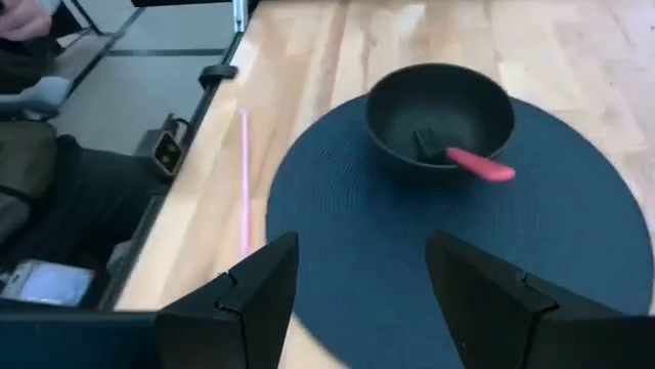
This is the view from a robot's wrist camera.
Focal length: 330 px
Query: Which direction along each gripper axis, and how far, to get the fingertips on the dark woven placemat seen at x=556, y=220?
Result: Right: 21.6 cm, down: 9.2 cm, forward: 20.1 cm
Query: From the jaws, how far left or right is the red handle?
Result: Right: 11.1 cm
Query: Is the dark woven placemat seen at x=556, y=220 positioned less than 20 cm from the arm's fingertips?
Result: No
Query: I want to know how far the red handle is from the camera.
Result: 24.3 cm
